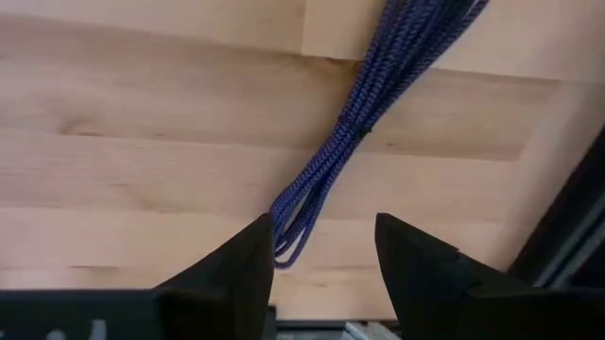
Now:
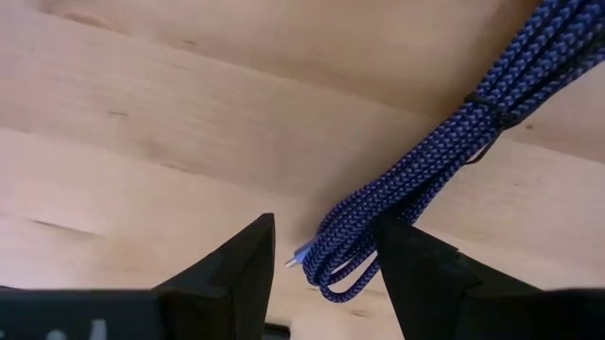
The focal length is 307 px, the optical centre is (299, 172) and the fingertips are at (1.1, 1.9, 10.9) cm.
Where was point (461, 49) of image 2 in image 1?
[317, 106]
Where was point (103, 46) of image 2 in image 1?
[103, 147]
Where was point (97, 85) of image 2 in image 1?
[104, 170]
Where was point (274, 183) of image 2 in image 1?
[230, 210]
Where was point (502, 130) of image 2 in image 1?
[362, 138]
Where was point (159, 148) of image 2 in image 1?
[153, 202]
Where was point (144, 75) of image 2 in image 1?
[134, 158]
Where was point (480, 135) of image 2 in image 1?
[349, 142]
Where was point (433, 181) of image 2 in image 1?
[327, 176]
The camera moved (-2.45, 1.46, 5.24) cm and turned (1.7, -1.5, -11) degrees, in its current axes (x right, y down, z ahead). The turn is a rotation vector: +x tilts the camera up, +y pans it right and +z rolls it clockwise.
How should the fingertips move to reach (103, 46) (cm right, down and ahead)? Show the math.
In image 1: (103, 147)
Lens distortion: small
Corrected for the turn = (103, 147) rotated by (-1.7, 1.5, 11) degrees = (122, 121)
Disparity in y = 121 - 46 = 75 px
Pixels from centre = 121 - 172 = -51 px
Depth = (focal length * move down - pixels from centre * move ahead) / disparity = (307 * 1.46 - (-51) * 5.24) / 75 = (448.22 - (-267.24)) / 75 = 715.46 / 75 = 9.5 cm
Right of the camera = (x - centre x) * depth / focal length = (103 - 299) * 9.5 / 307 = -6.1 cm
Down from the camera = (y - centre y) * depth / focal length = (46 - 172) * 9.5 / 307 = -3.9 cm
From the fingertips = (right, down, depth) - fingertips = (-6.1, -3.9, 9.5) - (1.1, 1.9, 10.9) = (-7.2, -5.8, -1.4) cm
Would the fingertips close on that exact spot? no
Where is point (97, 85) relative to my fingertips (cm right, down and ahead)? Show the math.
In image 1: (104, 170)
Lens distortion: small
Corrected for the turn = (104, 170) rotated by (-1.7, 1.5, 11) degrees = (118, 143)
Disparity in y = 143 - 85 = 58 px
Pixels from centre = 143 - 172 = -29 px
Depth = (focal length * move down - pixels from centre * move ahead) / disparity = (307 * 1.46 - (-29) * 5.24) / 58 = (448.22 - (-151.96)) / 58 = 600.18 / 58 = 10.3 cm
Right of the camera = (x - centre x) * depth / focal length = (97 - 299) * 10.3 / 307 = -6.8 cm
Down from the camera = (y - centre y) * depth / focal length = (85 - 172) * 10.3 / 307 = -2.9 cm
From the fingertips = (right, down, depth) - fingertips = (-6.8, -2.9, 10.3) - (1.1, 1.9, 10.9) = (-7.9, -4.8, -0.6) cm
Would the fingertips close on that exact spot? no
